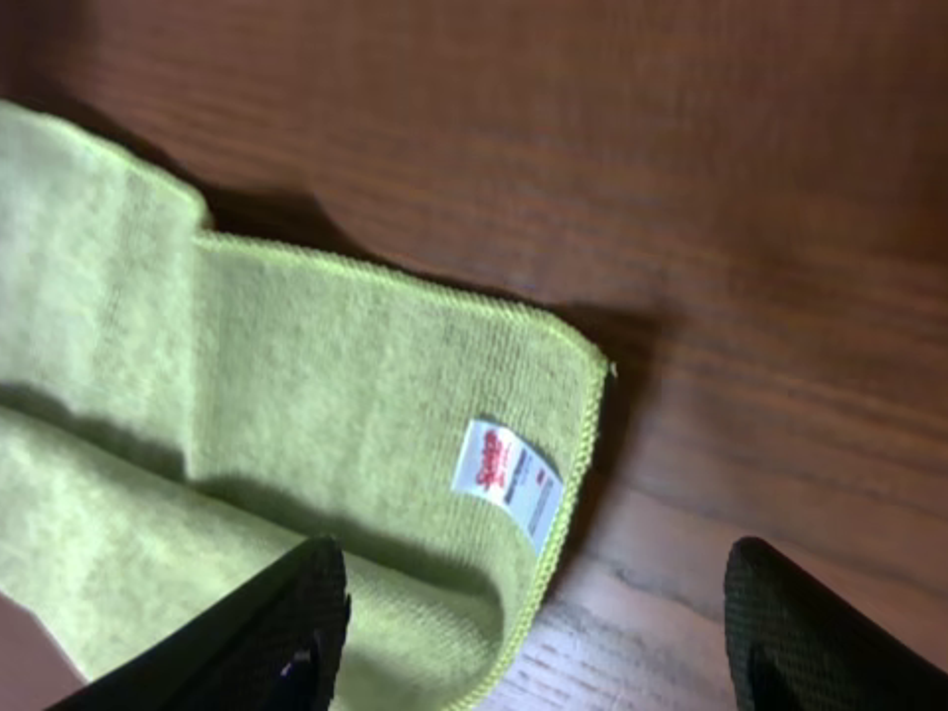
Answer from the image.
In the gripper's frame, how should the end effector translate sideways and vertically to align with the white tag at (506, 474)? left 0.7cm, down 3.6cm
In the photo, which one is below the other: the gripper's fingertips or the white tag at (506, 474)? the gripper's fingertips
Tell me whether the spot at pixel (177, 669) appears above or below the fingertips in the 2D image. below
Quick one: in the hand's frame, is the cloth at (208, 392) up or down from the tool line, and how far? down 3.4cm
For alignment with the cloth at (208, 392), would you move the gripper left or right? left
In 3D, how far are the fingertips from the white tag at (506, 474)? 8.8cm
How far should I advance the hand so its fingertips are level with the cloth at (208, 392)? 12.5cm
